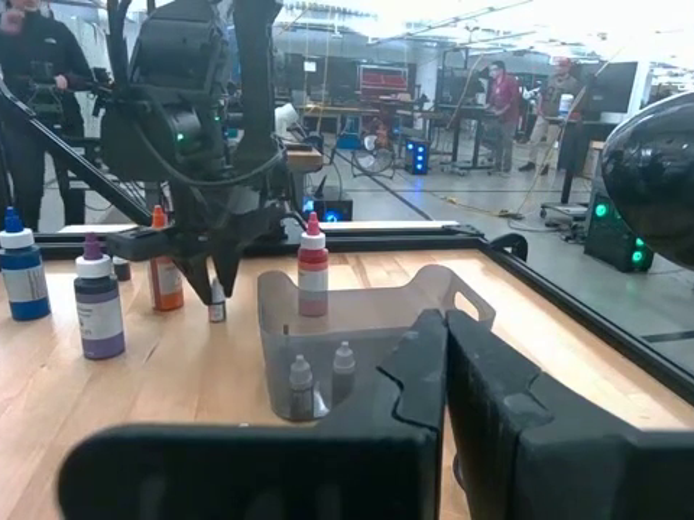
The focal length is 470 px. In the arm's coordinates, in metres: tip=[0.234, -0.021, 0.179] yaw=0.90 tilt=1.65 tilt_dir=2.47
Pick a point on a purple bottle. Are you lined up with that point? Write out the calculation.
Purple bottle: pixel (94, 283)
Spot straight below the gripper: below the picture
Error right in the picture ≈ -0.285 m
Error up in the picture ≈ 0.308 m
Picture right, in the arm's axes = (cos(yaw), sin(yaw)) = (cos(0.90), sin(0.90)) = (0.622, 0.783)
Picture up, in the arm's axes = (-sin(yaw), cos(yaw)) = (-0.783, 0.622)
Move = error right · picture right + error up · picture up = -0.285 · (0.622, 0.783) + 0.308 · (-0.783, 0.622) = (-0.418, -0.032) m
Target = tip + move = (0.234, -0.021) + (-0.418, -0.032) = (-0.184, -0.053) m
Distance to move = √((-0.418)² + (-0.032)²) = 0.419 m
Lined up (within 0.02 m)? 0.419 ≥ 0.02, so no
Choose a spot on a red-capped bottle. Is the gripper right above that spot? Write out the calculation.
Red-capped bottle: pixel (313, 252)
Spot straight below the gripper: below the picture
Error right in the picture ≈ -0.088 m
Error up in the picture ≈ 0.349 m
Picture right, in the arm's axes = (cos(yaw), sin(yaw)) = (cos(0.90), sin(0.90)) = (0.622, 0.783)
Picture up, in the arm's axes = (-sin(yaw), cos(yaw)) = (-0.783, 0.622)
Move = error right · picture right + error up · picture up = -0.088 · (0.622, 0.783) + 0.349 · (-0.783, 0.622) = (-0.328, 0.148) m
Target = tip + move = (0.234, -0.021) + (-0.328, 0.148) = (-0.094, 0.127) m
Distance to move = √((-0.328)² + 0.148²) = 0.360 m
Lined up (within 0.02 m)? 0.360 ≥ 0.02, so no
